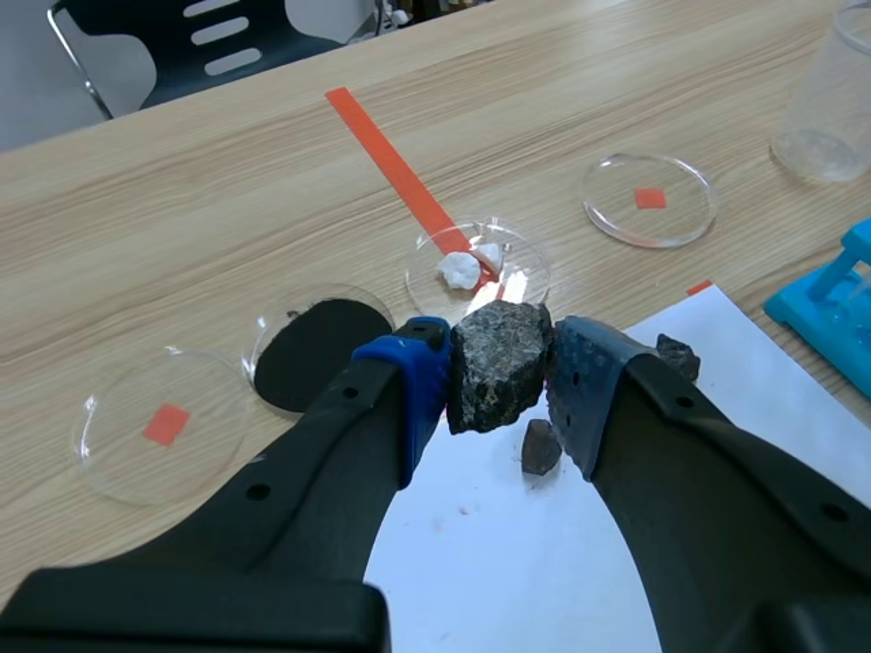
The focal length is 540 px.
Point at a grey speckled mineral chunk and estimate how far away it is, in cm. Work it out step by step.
Pixel: (504, 340)
Opposite edges: (496, 427), (504, 302)
Size in the image = sqrt((504 - 496)^2 + (427 - 302)^2) = 125 px
Actual size ≈ 3.4 cm
Depth = focal length * actual size / size in the image = 540 * 3.4 / 125 = 14.7 cm
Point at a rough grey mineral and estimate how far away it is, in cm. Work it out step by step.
Pixel: (678, 354)
Opposite edges: (657, 339), (698, 370)
Size in the image = sqrt((698 - 657)^2 + (370 - 339)^2) = 51 px
Actual size ≈ 2.6 cm
Depth = focal length * actual size / size in the image = 540 * 2.6 / 51 = 27.5 cm
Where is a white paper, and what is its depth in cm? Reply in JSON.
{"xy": [500, 561], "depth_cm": 24.0}
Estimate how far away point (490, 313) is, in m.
0.146
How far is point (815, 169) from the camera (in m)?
0.370
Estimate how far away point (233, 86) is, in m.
0.456
